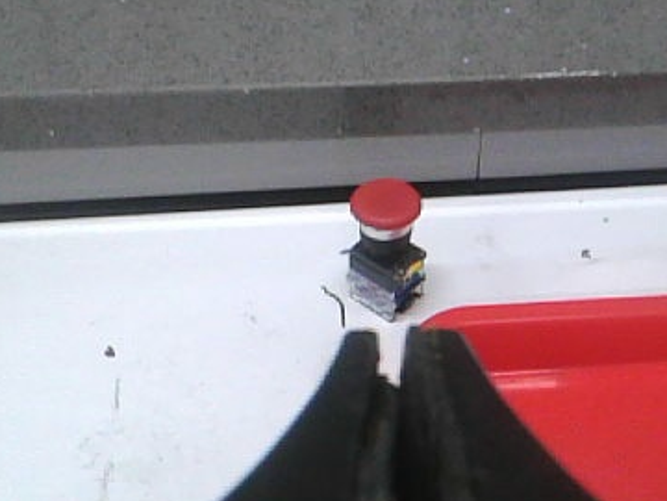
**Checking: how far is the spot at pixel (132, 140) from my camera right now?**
Approximately 55.0 centimeters

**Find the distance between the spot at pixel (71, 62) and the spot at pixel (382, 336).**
Approximately 24.5 centimeters

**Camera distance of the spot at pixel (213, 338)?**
Approximately 51.5 centimeters

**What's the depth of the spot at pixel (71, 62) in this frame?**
Approximately 54.8 centimeters

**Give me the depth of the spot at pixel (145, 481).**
Approximately 45.1 centimeters

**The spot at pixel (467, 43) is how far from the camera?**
Approximately 54.9 centimeters

